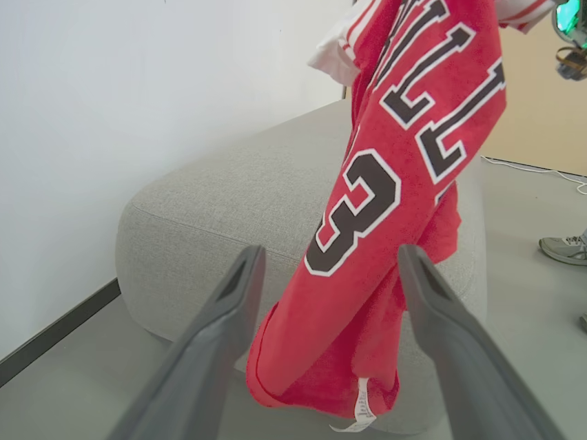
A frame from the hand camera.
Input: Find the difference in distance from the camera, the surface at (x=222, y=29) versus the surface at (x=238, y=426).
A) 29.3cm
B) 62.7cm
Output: A
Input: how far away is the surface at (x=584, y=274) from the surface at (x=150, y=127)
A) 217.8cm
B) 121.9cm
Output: B
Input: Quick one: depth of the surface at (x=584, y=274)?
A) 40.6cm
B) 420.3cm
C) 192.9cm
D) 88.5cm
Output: D
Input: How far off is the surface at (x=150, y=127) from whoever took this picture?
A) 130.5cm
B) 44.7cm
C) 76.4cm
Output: C
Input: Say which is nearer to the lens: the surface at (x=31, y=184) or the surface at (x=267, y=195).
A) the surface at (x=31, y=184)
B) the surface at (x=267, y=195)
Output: B
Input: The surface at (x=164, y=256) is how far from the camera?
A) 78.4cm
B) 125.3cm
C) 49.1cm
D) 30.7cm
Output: C
